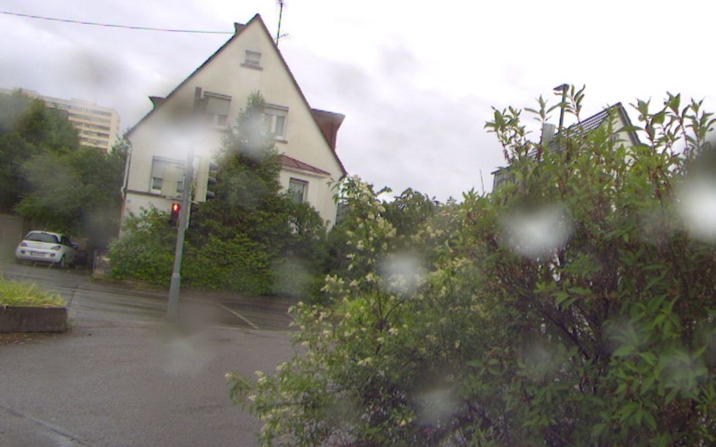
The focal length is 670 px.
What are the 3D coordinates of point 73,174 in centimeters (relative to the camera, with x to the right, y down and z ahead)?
(-1211, -193, 3152)

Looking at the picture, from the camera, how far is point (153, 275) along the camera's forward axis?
2494 cm

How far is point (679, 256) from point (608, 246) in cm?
32

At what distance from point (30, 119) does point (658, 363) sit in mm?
43580

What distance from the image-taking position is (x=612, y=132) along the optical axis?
243 centimetres

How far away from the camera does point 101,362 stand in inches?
305

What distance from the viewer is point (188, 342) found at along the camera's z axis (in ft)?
33.0

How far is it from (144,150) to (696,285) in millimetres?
28012

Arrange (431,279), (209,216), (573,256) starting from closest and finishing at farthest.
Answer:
(573,256)
(431,279)
(209,216)

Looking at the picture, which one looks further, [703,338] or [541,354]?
[541,354]

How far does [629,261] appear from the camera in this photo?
219cm

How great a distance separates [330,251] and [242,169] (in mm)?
4413

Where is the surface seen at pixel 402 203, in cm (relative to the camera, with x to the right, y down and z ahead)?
(277, -112, 4046)

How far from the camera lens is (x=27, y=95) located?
42587mm

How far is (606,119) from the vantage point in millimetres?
2855

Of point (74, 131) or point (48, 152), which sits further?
point (74, 131)

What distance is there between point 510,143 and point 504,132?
9cm

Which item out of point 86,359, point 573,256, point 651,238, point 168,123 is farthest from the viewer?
point 168,123

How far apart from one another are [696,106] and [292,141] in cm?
2732

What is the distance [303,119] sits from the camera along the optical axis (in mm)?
29106

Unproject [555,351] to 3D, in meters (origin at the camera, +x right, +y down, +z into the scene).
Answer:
(0.75, 0.46, 2.43)

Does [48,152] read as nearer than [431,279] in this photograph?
No

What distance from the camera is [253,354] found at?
31.2 ft
